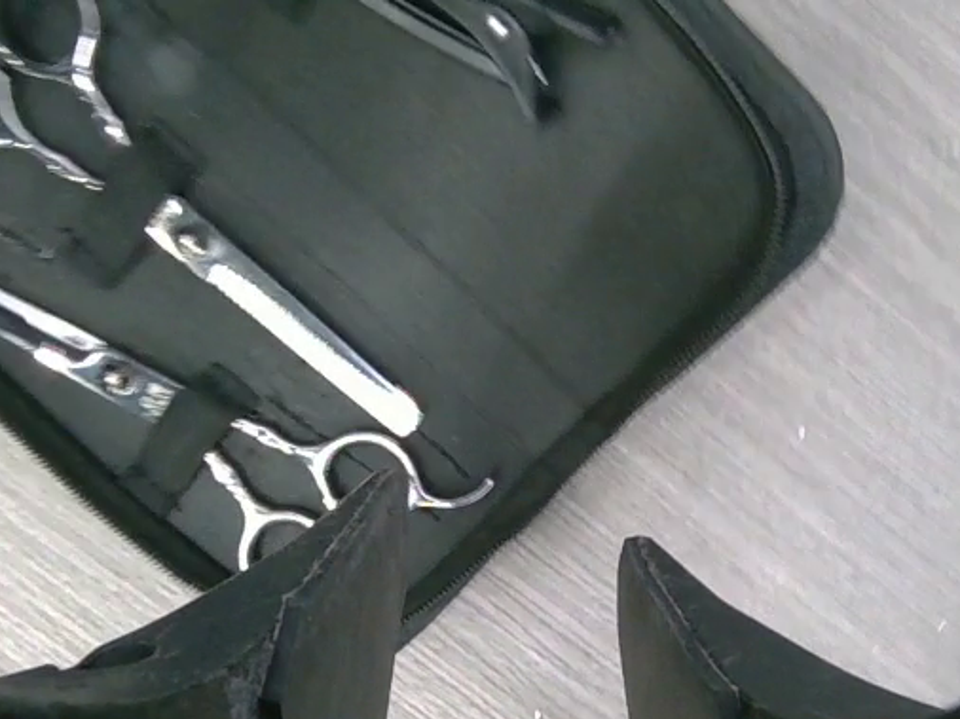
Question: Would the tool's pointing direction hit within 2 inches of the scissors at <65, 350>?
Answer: No

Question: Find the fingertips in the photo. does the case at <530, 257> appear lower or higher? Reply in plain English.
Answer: The case at <530, 257> is higher in the photo.

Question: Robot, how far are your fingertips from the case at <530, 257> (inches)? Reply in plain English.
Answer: Straight-line range from the fingertips to the case at <530, 257>: 3.8 inches.

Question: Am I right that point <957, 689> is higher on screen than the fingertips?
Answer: No.

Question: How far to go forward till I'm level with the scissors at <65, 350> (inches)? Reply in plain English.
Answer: The remaining forward travel before the fingers are even with the scissors at <65, 350> is 3.0 inches.

